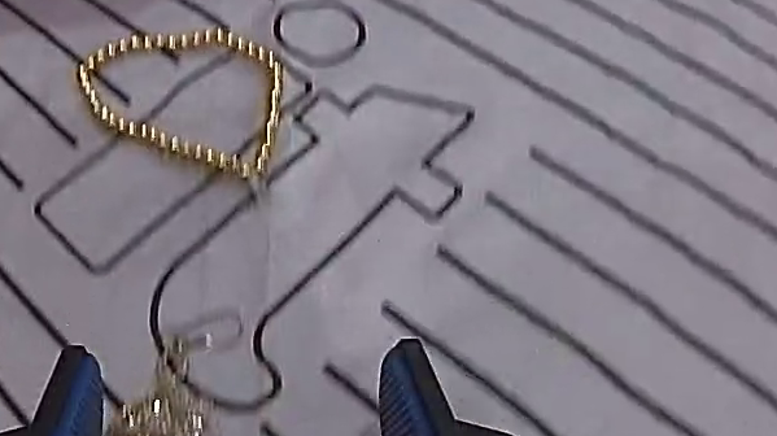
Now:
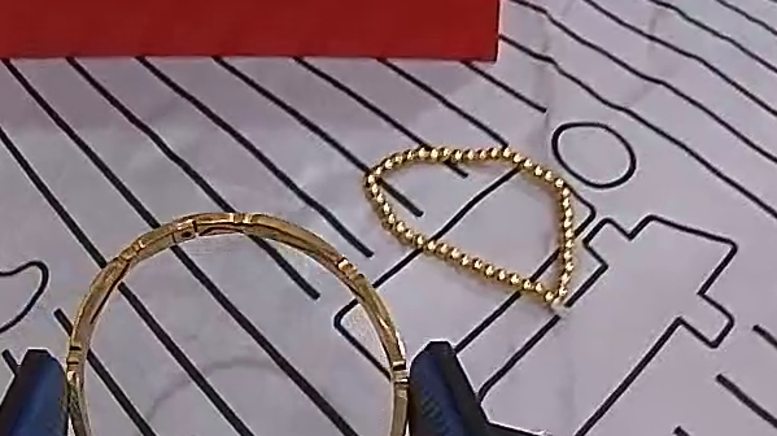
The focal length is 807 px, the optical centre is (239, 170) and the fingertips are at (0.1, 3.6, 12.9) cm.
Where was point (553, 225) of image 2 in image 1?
[262, 102]
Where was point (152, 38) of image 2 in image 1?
out of view
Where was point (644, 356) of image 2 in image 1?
[351, 230]
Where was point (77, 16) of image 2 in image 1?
out of view
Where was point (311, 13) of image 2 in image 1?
out of view
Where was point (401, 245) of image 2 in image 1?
[104, 132]
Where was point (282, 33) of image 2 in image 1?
out of view
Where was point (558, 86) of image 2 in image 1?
out of view
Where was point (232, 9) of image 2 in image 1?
out of view
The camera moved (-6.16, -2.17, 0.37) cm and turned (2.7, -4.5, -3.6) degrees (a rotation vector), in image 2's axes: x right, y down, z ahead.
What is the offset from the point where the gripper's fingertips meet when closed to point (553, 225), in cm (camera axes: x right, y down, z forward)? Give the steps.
Match in image 1: (262, 102)
Lens distortion: too large to triangulate
Depth ≈ 20.8 cm
Right of the camera ≈ 8.6 cm
Down from the camera ≈ 1.5 cm
From the fingertips = (right, down, depth) - fingertips = (8.6, 1.5, 20.8) - (0.1, 3.6, 12.9) = (8.5, -2.1, 7.9) cm
Is that point where the fingertips would close? no
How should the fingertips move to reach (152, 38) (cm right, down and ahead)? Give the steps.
Match in image 1: out of view, so can't triangulate
Depth ≈ 27.2 cm
Right of the camera = (x - centre x) · depth / focal length = (152 - 239) · 27.2 / 807 = -2.9 cm
Down from the camera = (y - centre y) · depth / focal length = (38 - 170) · 27.2 / 807 = -4.4 cm
From the fingertips = (right, down, depth) - fingertips = (-2.9, -4.4, 27.2) - (0.1, 3.6, 12.9) = (-3.0, -8.0, 14.3) cm
Is that point where the fingertips would close? no
